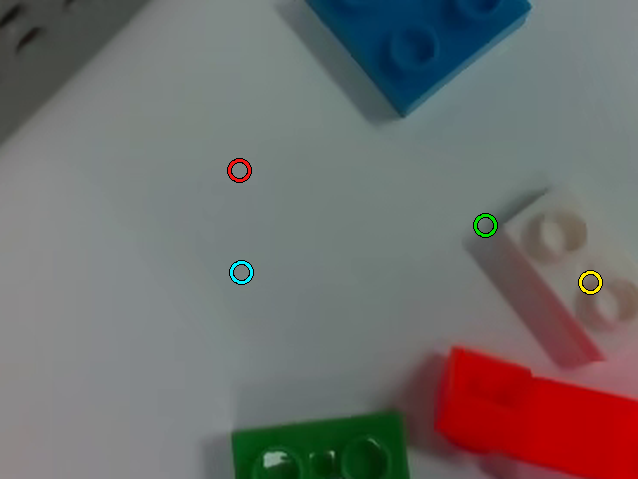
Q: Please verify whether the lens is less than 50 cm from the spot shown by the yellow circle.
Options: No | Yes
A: Yes
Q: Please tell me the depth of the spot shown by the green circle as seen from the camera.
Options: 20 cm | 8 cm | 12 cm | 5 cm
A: 20 cm
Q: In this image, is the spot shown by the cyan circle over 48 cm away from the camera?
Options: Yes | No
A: No
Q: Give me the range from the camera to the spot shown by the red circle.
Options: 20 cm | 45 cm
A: 20 cm
